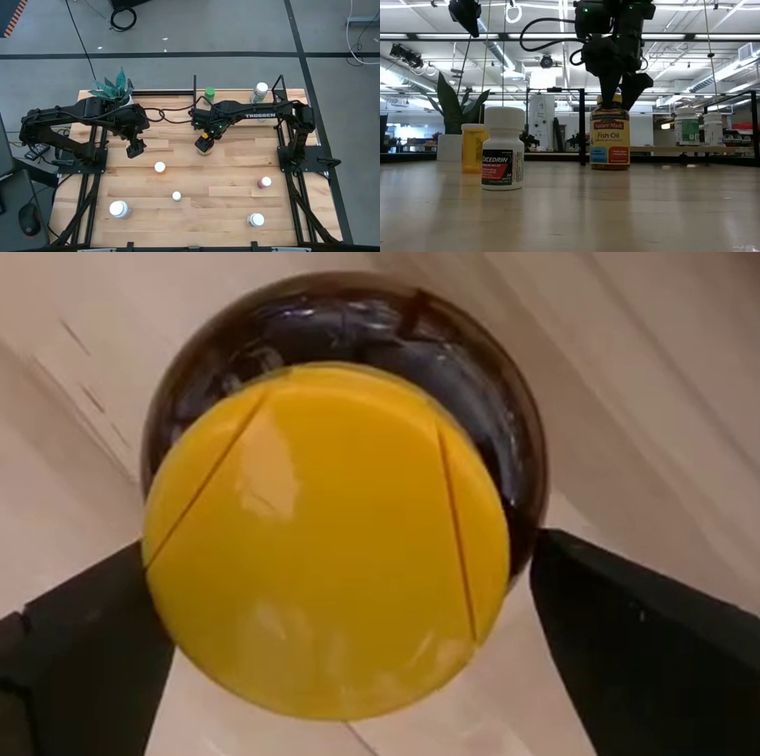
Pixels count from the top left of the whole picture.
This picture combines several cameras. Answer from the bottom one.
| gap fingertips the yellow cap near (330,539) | 3.2 cm |
